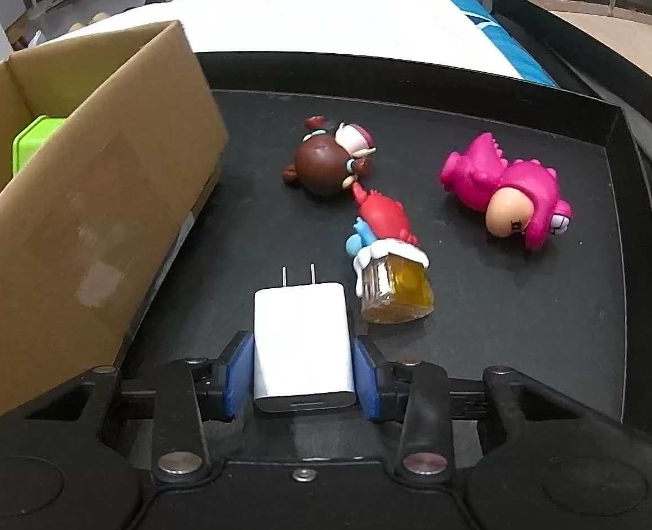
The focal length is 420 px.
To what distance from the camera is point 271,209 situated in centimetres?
22.1

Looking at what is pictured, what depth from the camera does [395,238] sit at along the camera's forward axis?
169 millimetres

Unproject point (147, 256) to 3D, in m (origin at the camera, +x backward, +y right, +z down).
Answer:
(-0.161, -0.073, -0.003)

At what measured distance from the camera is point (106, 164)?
131 millimetres

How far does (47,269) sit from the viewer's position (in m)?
0.112

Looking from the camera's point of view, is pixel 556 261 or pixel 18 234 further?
pixel 556 261

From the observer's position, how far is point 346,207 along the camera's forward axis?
217 mm

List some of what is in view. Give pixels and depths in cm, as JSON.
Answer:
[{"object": "bed", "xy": [348, 2], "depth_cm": 38.5}, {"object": "tray", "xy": [628, 231], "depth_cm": 18.1}, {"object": "dinosaur toy", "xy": [511, 192], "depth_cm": 17.5}, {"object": "charger", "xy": [304, 343], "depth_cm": 13.1}, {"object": "cardboard box", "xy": [80, 231], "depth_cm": 12.4}]

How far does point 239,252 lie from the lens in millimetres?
206

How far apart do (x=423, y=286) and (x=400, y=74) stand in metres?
0.155

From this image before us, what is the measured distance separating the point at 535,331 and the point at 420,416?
0.397 ft

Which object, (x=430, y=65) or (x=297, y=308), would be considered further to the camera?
(x=430, y=65)

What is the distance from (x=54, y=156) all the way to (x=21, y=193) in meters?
0.017

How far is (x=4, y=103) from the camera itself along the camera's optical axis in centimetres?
19.9

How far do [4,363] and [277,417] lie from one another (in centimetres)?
10.3

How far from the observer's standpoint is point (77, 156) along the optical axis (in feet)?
0.385

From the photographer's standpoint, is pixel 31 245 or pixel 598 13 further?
pixel 598 13

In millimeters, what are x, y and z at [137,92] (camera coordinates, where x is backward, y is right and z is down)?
(-140, -73, -67)
